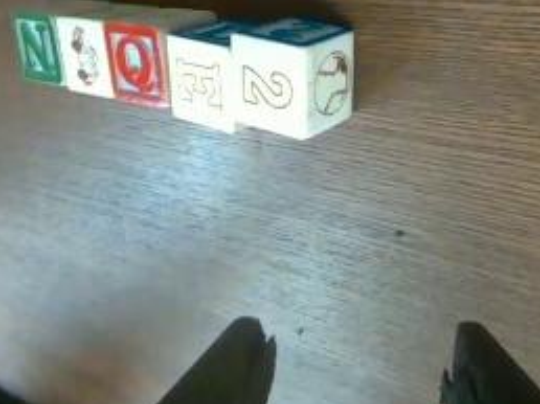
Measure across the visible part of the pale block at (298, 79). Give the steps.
Physical size ≈ 3.7 cm
Endpoints: (239, 79), (352, 79)
Size in the image = 352 - 239 = 113 px
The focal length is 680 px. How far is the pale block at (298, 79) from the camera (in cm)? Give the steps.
Distance from the camera = focal length × physical size / size in the image = 680 × 3.7 / 113 = 22.3 cm
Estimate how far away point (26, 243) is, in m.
0.40
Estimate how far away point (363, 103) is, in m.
0.23
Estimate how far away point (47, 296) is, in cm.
39.9
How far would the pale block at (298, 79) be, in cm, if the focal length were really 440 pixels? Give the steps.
Distance from the camera = focal length × physical size / size in the image = 440 × 3.7 / 113 = 14.4 cm
